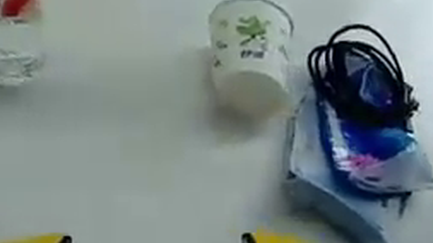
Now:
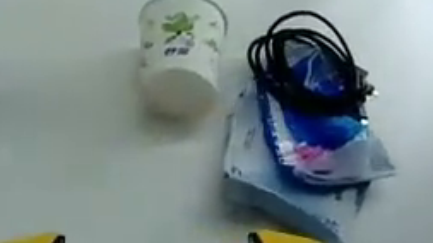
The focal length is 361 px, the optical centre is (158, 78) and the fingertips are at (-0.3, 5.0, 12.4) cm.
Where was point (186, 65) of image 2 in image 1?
[260, 68]
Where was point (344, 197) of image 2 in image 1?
[389, 205]
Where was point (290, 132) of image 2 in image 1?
[344, 139]
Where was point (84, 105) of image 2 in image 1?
[155, 99]
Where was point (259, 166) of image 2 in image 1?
[318, 169]
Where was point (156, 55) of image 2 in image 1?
[231, 56]
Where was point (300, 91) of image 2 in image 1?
[355, 101]
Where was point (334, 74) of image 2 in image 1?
[384, 88]
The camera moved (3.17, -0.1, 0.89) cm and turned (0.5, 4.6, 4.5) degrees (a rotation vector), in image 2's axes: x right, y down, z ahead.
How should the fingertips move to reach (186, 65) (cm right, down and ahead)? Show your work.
In image 1: (260, 68)
Lens distortion: too large to triangulate
Depth ≈ 23.5 cm
Right of the camera = (x - centre x) * depth / focal length = (186 - 158) * 23.5 / 361 = 1.8 cm
Down from the camera = (y - centre y) * depth / focal length = (65 - 78) * 23.5 / 361 = -0.8 cm
Offset = (right, down, depth) - fingertips = (1.8, -0.8, 23.5) - (-0.3, 5.0, 12.4) = (2.1, -5.8, 11.1) cm
Between the fingers? no
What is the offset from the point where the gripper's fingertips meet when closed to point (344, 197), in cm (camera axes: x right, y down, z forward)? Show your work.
In image 1: (389, 205)
Lens distortion: too large to triangulate
Depth ≈ 22.9 cm
Right of the camera ≈ 13.6 cm
Down from the camera ≈ 8.7 cm
Offset = (right, down, depth) - fingertips = (13.6, 8.7, 22.9) - (-0.3, 5.0, 12.4) = (13.9, 3.7, 10.5) cm
Between the fingers? no
